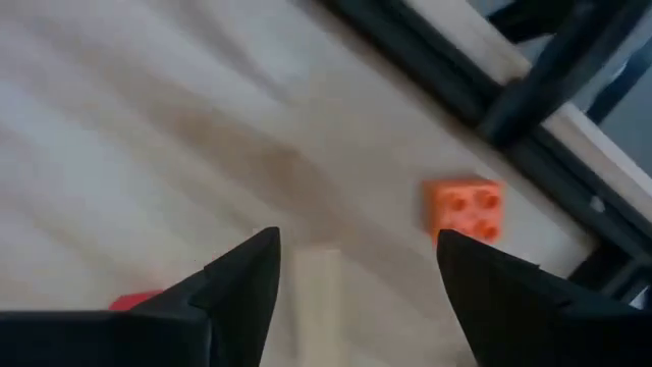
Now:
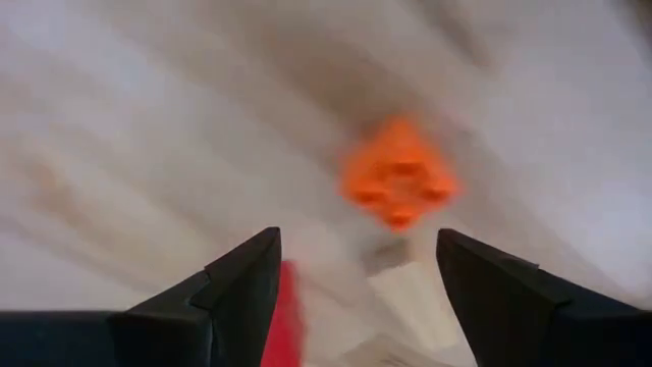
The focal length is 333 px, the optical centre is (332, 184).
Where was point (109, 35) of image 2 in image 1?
[35, 94]
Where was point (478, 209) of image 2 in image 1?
[330, 219]
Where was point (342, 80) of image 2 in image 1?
[203, 118]
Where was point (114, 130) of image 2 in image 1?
[28, 167]
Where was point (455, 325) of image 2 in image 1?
[339, 345]
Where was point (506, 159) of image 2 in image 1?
[337, 172]
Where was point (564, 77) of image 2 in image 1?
[355, 107]
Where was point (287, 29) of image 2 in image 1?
[161, 85]
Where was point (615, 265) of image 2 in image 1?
hidden
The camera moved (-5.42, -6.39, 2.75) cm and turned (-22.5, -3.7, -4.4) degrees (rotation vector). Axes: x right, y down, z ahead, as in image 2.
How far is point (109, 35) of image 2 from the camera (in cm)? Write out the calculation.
In image 1: (35, 94)
Lens distortion: small
With the camera's turn undone = (35, 94) rotated by (22.5, 3.7, 4.4) degrees = (25, -89)
Parallax in y = -89 - 35 = -124 px
Pixels from centre = -89 - 184 = -273 px
Depth = (focal length * move down - pixels from centre * move ahead) / parallax = (333 * (-6.39) - (-273) * 2.75) / (-124) = (-2127.87 - (-750.75)) / (-124) = -1377.12 / (-124) = 11.1 cm
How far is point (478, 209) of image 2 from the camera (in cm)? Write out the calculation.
In image 1: (330, 219)
Lens distortion: small
With the camera's turn undone = (330, 219) rotated by (22.5, 3.7, 4.4) degrees = (355, 86)
Parallax in x = 355 - 478 = -123 px
Pixels from centre = 355 - 332 = 23 px
Depth = (focal length * move right - pixels from centre * move ahead) / parallax = (333 * (-5.42) - 23 * 2.75) / (-123) = (-1804.86 - 63.25) / (-123) = -1868.11 / (-123) = 15.2 cm
